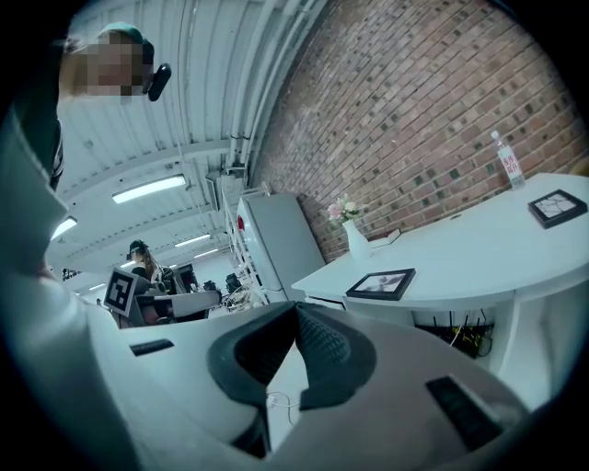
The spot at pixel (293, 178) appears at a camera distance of 1.49 m.
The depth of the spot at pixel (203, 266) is 4.03 m.
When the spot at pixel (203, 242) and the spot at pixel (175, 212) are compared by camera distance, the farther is the spot at pixel (203, 242).
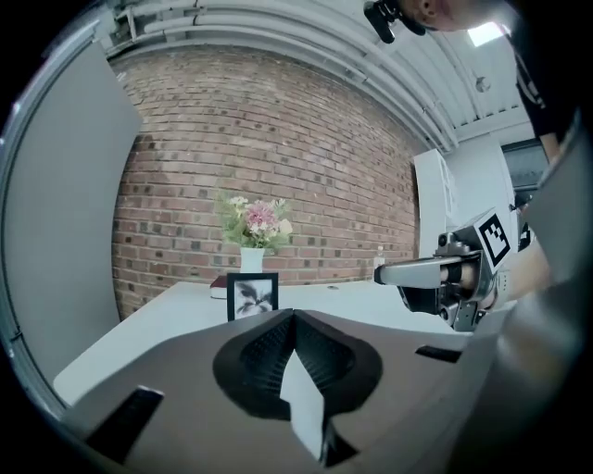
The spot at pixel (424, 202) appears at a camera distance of 1.04 m.
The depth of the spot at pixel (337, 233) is 0.80 m.
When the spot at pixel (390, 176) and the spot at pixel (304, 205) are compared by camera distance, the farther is the spot at pixel (390, 176).
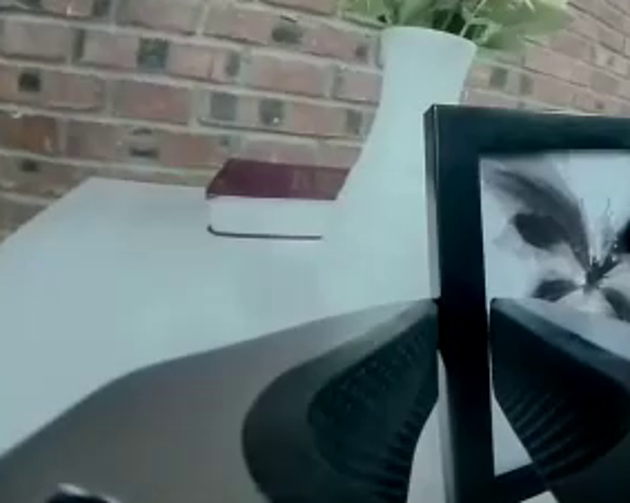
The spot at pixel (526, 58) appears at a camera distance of 0.48 m.
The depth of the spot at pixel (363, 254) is 0.19 m.
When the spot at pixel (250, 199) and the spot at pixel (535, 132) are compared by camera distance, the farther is the spot at pixel (250, 199).
